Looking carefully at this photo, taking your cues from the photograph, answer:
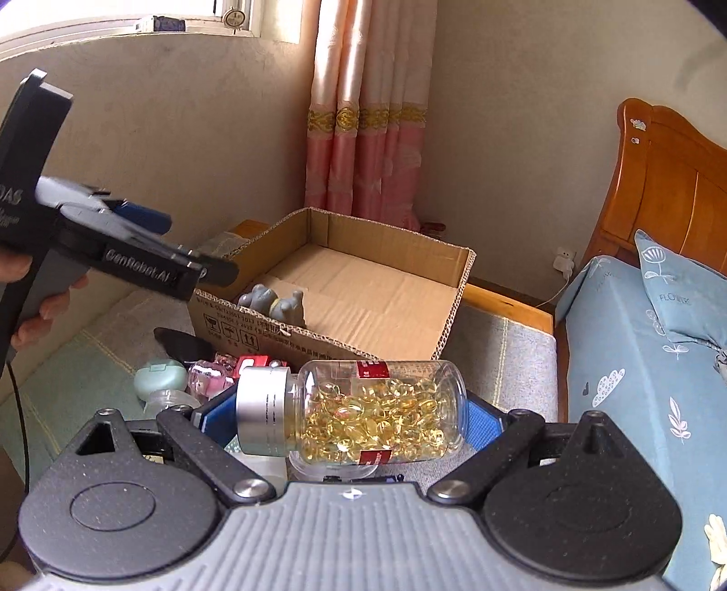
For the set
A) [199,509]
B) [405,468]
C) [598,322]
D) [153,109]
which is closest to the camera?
[199,509]

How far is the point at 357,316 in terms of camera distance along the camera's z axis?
0.39 meters

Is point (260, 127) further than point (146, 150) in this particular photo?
Yes

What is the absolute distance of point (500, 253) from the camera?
131.3cm

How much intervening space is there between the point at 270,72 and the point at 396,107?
383 millimetres

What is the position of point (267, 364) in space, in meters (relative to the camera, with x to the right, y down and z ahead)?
(-0.071, 0.045, 0.282)

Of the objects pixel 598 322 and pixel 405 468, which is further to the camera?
pixel 598 322

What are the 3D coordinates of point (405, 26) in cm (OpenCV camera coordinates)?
(13.8, -71.7, 61.4)

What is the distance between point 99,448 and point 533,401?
0.38 meters

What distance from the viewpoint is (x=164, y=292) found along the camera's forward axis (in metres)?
0.15

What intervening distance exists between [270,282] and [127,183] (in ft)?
0.81

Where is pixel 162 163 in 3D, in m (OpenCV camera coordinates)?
(-0.274, -0.216, 0.403)

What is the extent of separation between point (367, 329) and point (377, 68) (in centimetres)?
59.9

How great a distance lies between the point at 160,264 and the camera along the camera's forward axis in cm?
14.1

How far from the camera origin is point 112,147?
1.018 feet

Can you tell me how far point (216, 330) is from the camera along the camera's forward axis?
321mm

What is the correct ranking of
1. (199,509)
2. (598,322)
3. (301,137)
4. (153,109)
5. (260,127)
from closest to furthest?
(199,509), (153,109), (260,127), (301,137), (598,322)

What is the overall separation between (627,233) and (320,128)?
1064 mm

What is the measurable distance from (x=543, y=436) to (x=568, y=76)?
1.34 metres

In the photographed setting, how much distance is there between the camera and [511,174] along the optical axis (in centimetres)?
111.1

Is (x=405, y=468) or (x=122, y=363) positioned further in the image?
(x=122, y=363)

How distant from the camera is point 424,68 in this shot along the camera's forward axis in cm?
80.1

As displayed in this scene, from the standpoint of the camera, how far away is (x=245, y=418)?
0.360ft
